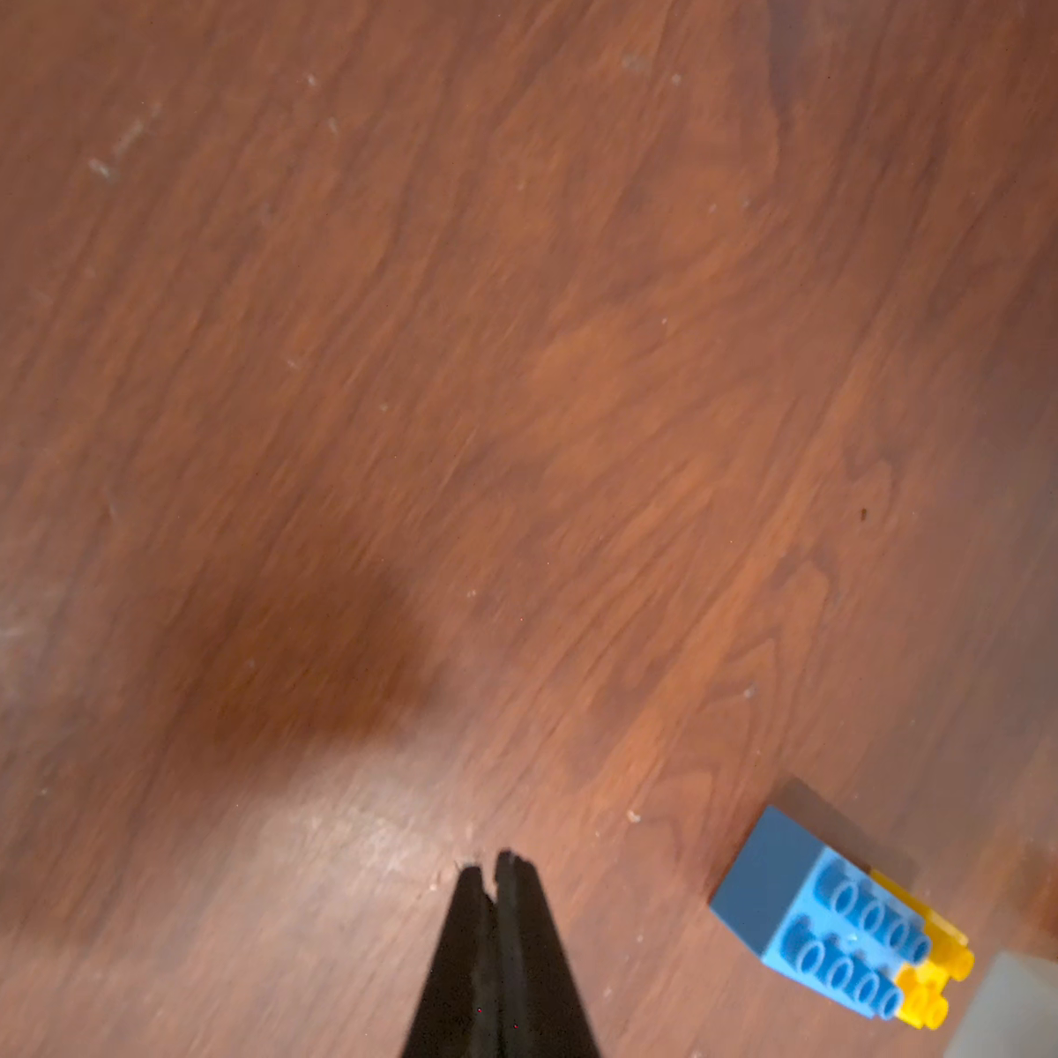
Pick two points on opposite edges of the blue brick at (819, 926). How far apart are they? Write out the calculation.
Actual size ≈ 3.1 cm
Endpoints: (786, 975), (859, 870)
Size in the image = √((859 − 786)² + (975 − 870)²) = 128 px
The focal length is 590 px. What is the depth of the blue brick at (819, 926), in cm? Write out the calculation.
Depth = focal length × actual size / size in the image = 590 × 3.1 / 128 = 14.3 cm
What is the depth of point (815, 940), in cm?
14.7
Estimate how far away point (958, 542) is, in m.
0.177
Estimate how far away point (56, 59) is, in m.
0.075
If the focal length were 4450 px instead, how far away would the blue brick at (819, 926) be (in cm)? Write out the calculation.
Depth = focal length × actual size / size in the image = 4450 × 3.1 / 128 = 107.8 cm
